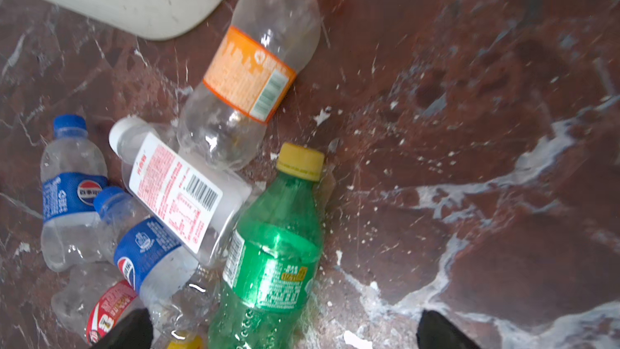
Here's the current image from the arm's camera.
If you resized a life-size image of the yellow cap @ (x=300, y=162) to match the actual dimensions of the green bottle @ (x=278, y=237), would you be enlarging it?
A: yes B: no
A: yes
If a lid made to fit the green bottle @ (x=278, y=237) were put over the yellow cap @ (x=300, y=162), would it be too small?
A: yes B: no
B: no
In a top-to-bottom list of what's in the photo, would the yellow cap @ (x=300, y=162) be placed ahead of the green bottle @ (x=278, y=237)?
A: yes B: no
A: yes
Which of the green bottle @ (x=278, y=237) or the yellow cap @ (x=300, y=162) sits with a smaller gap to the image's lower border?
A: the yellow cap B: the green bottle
B: the green bottle
